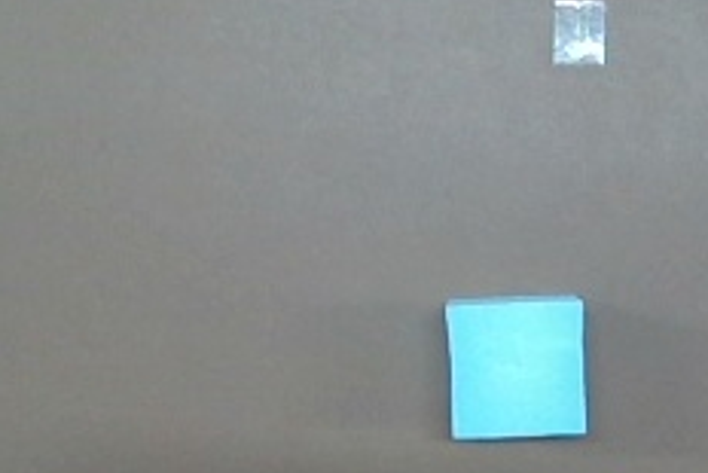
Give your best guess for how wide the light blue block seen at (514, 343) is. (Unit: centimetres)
5.9 centimetres.
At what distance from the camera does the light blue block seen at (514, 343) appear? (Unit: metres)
0.532 metres.
